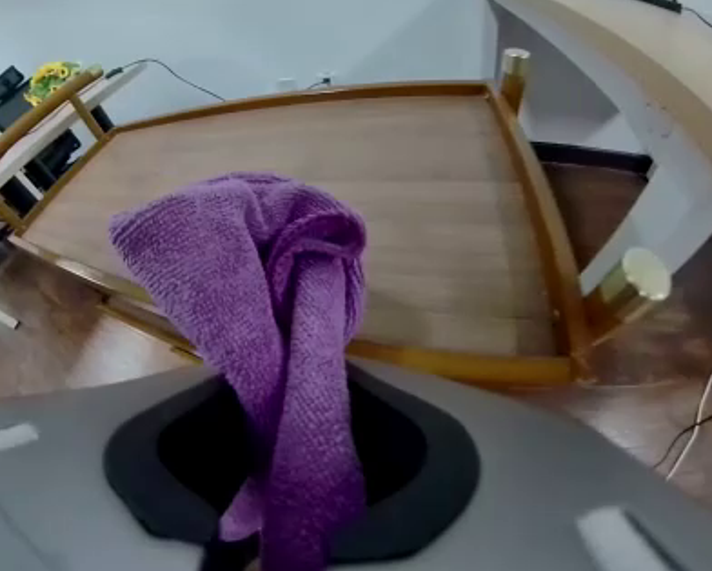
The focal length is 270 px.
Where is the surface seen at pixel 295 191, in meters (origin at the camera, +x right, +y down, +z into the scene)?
(-0.022, -0.034, 0.095)

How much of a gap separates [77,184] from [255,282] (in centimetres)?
45.2

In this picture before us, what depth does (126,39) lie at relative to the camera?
696mm

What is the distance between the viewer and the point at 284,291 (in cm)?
9.8

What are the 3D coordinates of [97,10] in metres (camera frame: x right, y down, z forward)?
(-1.281, -1.327, 0.519)

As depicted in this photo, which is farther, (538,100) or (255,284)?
(538,100)

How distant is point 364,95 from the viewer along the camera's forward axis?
0.830 ft

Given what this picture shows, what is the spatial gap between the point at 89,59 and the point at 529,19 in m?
2.153

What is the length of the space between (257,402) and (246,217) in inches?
2.54

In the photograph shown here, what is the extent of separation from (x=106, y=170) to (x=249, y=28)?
3.051 feet

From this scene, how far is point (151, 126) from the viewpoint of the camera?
0.319 metres

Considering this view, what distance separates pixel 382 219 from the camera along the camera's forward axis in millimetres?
172

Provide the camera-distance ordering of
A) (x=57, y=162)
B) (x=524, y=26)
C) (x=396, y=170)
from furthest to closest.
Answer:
1. (x=57, y=162)
2. (x=524, y=26)
3. (x=396, y=170)

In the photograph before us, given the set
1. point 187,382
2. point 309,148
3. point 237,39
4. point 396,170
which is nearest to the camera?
point 187,382

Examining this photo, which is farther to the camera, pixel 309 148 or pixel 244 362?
pixel 309 148

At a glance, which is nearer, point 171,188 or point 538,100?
point 171,188

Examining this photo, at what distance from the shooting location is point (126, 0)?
51.7 cm

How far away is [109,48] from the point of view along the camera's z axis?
73.0cm

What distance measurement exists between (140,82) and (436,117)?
1697 mm

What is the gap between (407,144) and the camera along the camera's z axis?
20.8cm

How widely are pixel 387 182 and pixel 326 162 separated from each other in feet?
0.195

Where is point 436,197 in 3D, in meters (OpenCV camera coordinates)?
(0.056, -0.057, 0.176)

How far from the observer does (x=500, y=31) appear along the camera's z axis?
0.580 m
